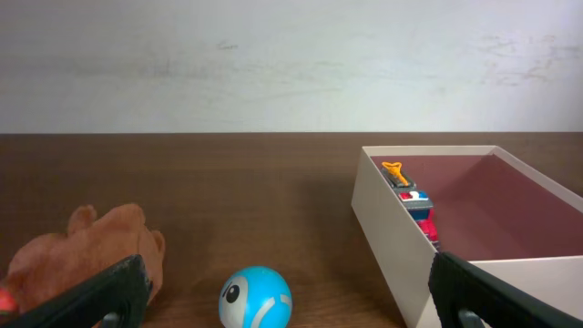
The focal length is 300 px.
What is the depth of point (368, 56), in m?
0.573
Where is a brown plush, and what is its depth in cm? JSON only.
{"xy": [61, 259], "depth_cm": 22.2}
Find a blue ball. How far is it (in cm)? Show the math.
Position in the image: (256, 294)
Endpoints: (219, 297), (291, 297)
Apparent size = 291 - 219 = 72 px
True size ≈ 5.5 cm
Distance from the camera = focal length * true size / apparent size = 300 * 5.5 / 72 = 22.9 cm
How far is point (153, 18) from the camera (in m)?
0.495
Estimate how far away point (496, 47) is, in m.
0.597
